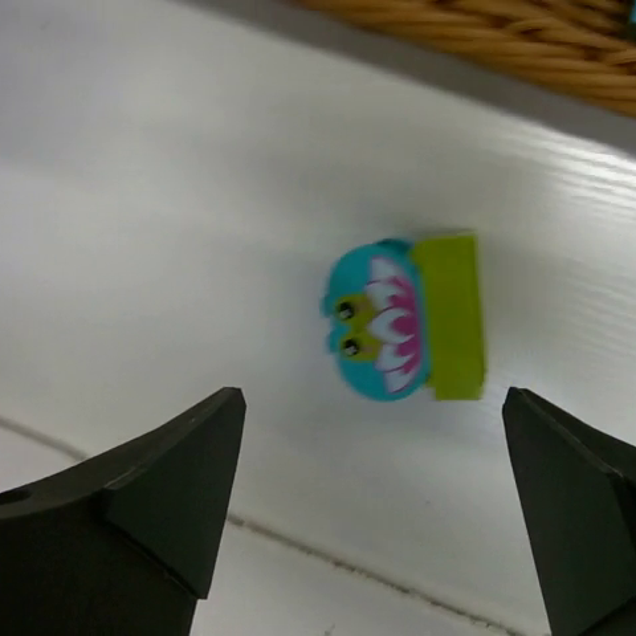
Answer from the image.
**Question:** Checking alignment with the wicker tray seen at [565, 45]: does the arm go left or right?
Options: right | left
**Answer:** right

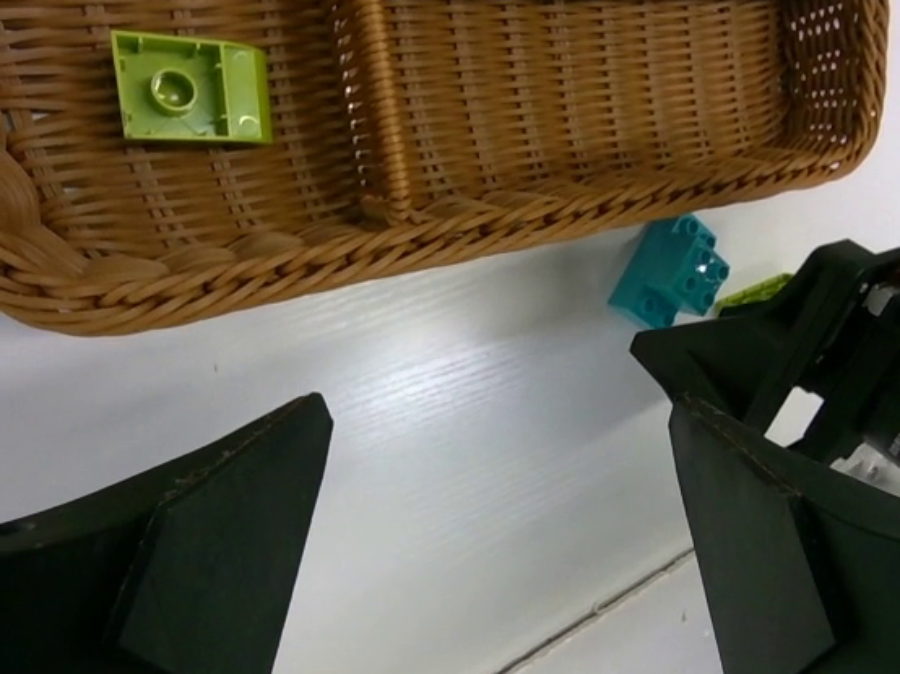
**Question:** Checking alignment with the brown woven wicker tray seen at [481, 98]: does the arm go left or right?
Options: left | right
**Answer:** left

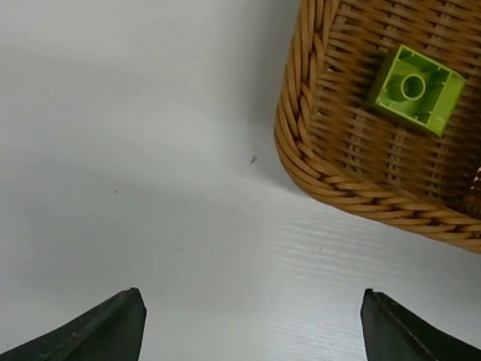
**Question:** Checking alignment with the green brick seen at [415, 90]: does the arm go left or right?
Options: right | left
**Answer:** right

